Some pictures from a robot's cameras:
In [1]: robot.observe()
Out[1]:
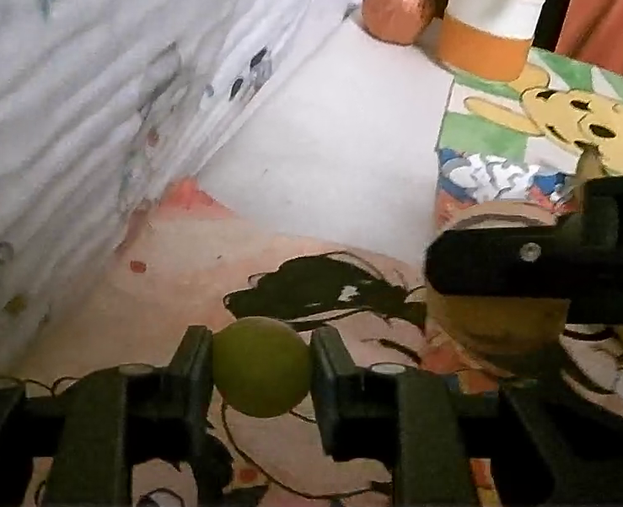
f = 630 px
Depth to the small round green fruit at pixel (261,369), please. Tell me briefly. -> Around 13.5 cm.
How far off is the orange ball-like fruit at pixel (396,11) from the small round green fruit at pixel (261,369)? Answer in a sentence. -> They're about 44.0 cm apart.
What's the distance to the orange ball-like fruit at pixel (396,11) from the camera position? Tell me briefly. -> About 50.1 cm from the camera.
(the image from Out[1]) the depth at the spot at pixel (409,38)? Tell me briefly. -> Maybe 52.0 cm.
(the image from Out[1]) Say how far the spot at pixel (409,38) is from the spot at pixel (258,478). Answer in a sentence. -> My estimate is 43.0 cm.
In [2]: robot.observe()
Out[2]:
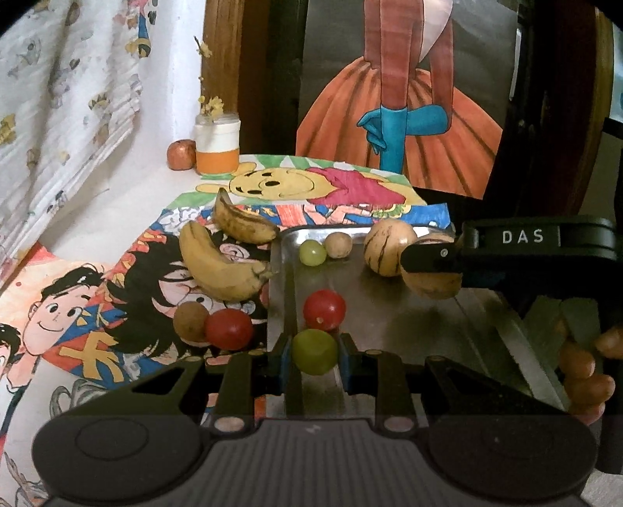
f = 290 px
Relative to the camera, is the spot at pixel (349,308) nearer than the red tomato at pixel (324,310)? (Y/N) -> N
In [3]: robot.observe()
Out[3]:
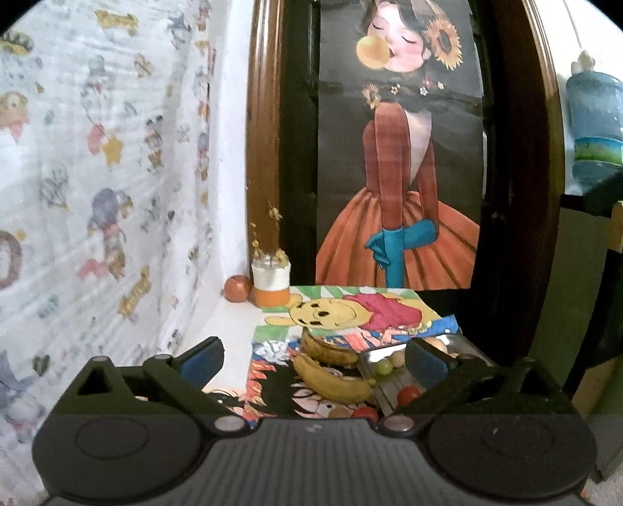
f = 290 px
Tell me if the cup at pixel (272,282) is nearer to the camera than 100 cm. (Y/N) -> Y
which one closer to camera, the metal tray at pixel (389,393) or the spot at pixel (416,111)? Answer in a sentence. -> That's the metal tray at pixel (389,393).
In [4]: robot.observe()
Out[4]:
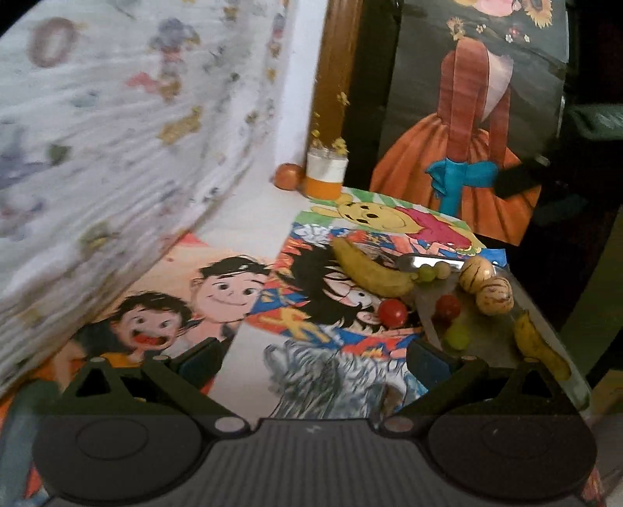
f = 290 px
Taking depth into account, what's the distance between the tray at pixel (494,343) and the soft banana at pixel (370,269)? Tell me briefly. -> approx 17.2 cm
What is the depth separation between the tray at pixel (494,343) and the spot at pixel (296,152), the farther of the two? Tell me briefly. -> Just about 37.3 cm.
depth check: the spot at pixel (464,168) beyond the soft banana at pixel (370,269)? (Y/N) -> Y
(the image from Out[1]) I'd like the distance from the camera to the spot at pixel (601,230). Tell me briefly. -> 11.9 cm from the camera.
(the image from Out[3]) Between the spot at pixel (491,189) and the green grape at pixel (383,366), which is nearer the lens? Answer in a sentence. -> It's the green grape at pixel (383,366).
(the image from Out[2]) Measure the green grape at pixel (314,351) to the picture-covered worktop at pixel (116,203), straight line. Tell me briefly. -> Straight line: 40.2 cm.
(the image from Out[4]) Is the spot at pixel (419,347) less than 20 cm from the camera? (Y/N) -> Y
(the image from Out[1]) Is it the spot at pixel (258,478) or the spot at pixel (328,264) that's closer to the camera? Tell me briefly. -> The spot at pixel (258,478), by the look of it.
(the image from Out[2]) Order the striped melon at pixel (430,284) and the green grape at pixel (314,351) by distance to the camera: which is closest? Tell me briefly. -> Should be the green grape.
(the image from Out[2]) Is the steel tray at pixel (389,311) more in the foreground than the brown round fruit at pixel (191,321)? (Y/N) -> N
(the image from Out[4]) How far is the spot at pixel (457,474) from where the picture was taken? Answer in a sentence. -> It's about 3.9 cm away.
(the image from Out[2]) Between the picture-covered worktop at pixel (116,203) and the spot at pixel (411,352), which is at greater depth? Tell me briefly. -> Farther: the picture-covered worktop at pixel (116,203)
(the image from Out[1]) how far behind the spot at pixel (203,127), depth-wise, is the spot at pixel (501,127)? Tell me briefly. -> 17.8 cm more distance.
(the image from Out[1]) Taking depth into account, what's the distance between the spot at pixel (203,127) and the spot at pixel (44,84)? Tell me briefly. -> 13.0 cm or so.
